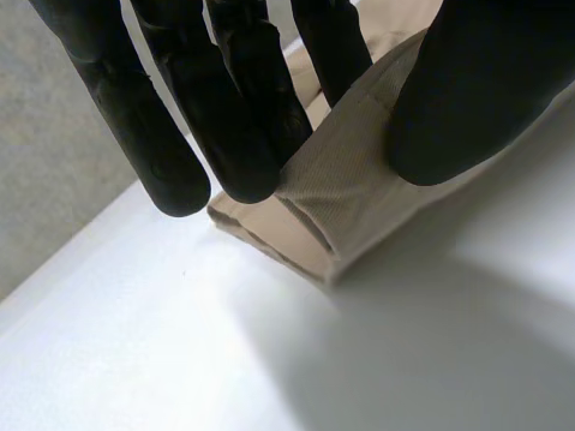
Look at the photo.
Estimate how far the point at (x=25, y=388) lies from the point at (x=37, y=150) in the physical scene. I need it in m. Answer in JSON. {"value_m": 0.36}
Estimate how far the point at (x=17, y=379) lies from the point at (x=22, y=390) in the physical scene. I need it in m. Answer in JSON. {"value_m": 0.03}
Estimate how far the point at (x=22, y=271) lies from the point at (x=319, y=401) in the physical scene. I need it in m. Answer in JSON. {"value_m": 0.61}
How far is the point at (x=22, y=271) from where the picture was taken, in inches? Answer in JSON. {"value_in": 26}
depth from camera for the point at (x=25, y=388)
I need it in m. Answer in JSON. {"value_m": 0.36}
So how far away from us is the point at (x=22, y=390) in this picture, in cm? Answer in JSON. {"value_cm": 36}
